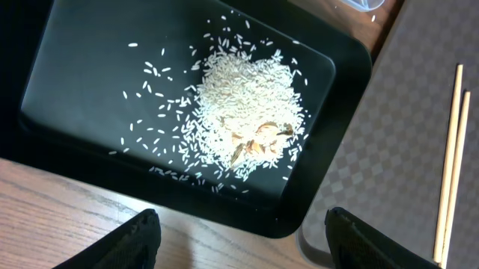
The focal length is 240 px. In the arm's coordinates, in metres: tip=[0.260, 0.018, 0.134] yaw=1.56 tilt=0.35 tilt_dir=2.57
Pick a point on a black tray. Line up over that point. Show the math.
Black tray: at (77, 116)
Spot straight below the gripper: (212, 146)
Gap right in the image ~ -0.115 m
Gap up in the image ~ 0.030 m
Image right, in the arm's axes = (cos(yaw), sin(yaw)) = (cos(1.56), sin(1.56)) = (0.011, 1.000)
Image up, in the arm's axes = (-sin(yaw), cos(yaw)) = (-1.000, 0.011)
Move = gap right * image right + gap up * image up = -0.115 * (0.011, 1.000) + 0.030 * (-1.000, 0.011) = (-0.031, -0.115) m
Target = tip + move = (0.260, 0.018) + (-0.031, -0.115) = (0.229, -0.097) m
Distance to move = sqrt((-0.031)**2 + (-0.115)**2) = 0.119 m
Lined up before moving (within 0.02 m)? 0.119 >= 0.02, so no
